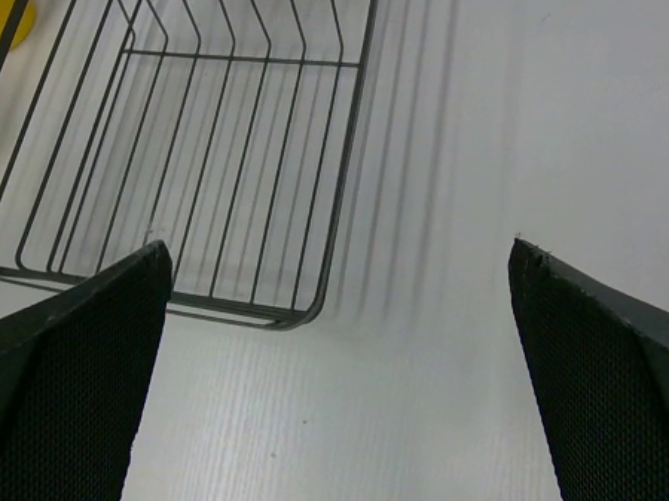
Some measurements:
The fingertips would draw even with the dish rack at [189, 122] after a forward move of 259 millimetres.
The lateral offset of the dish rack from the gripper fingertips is 122 millimetres left.
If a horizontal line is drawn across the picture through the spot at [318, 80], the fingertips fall below it.
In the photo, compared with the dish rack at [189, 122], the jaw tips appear lower.
